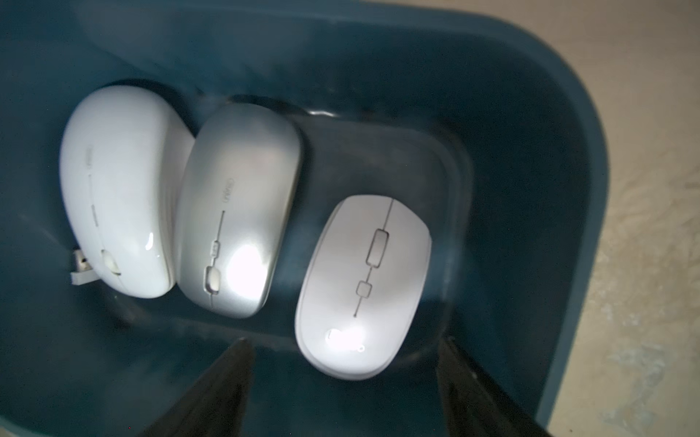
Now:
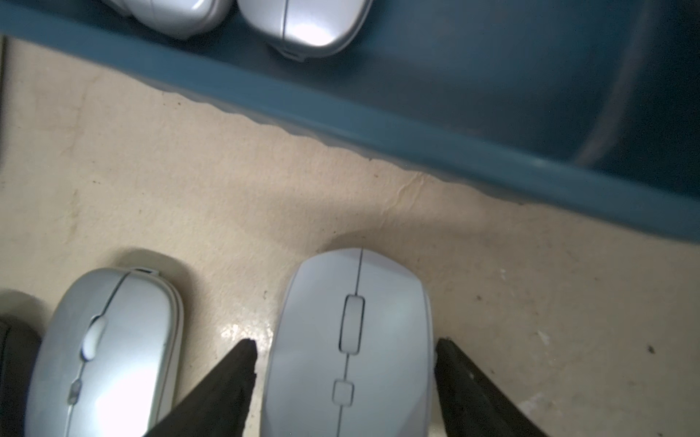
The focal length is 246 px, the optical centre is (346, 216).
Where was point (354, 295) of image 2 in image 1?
moved
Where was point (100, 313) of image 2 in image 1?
out of view
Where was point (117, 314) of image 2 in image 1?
out of view
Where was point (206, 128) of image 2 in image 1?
hidden
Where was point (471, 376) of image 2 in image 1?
on the gripper
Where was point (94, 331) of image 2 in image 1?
out of view
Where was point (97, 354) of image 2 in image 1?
out of view
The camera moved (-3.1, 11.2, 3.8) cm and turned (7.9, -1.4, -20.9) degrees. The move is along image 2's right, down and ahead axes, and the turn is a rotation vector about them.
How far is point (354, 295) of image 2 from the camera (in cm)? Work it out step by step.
In image 1: it moved, so can't triangulate
Depth ≈ 8.8 cm
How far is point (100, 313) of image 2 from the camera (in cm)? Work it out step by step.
In image 1: out of view, so can't triangulate
Depth ≈ 10.2 cm
